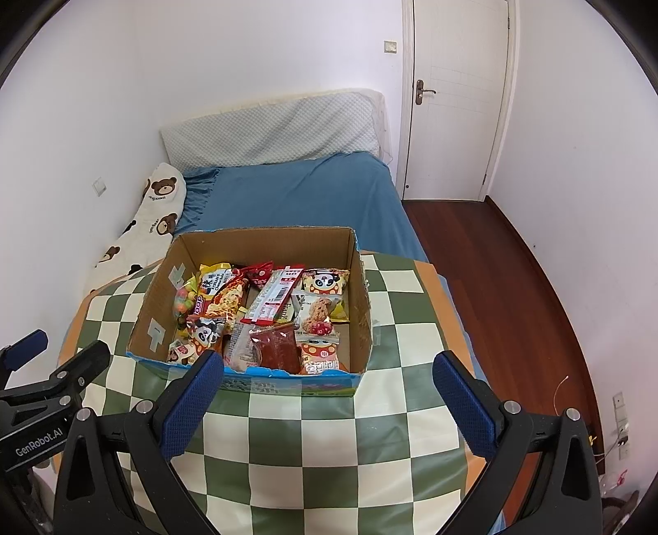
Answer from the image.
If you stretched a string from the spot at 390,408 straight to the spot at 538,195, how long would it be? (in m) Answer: 2.011 metres
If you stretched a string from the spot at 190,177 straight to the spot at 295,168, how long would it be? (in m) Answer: 0.761 metres
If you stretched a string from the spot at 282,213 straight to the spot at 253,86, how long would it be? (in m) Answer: 0.994 metres
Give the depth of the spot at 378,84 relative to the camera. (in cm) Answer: 133.2 centimetres
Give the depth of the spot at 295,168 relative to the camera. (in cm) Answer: 145.0 centimetres
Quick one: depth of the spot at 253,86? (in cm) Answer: 125.1 centimetres
